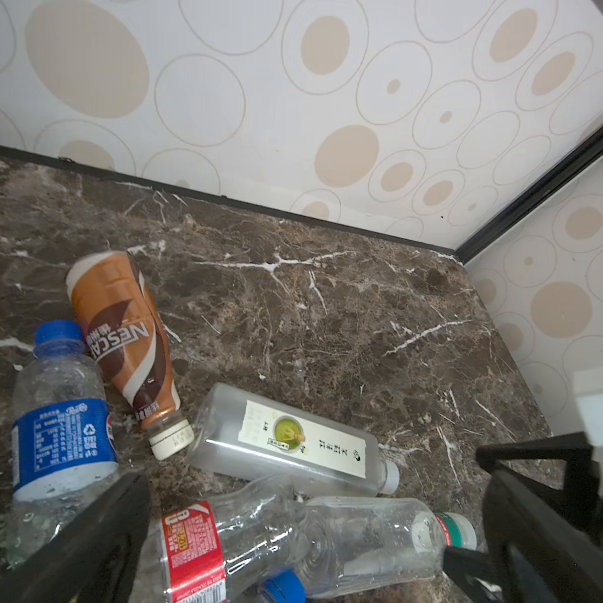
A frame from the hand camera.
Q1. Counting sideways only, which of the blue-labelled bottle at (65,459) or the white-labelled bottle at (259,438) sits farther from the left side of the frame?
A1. The white-labelled bottle

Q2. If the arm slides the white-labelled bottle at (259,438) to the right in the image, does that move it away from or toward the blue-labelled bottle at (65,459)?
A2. Away from

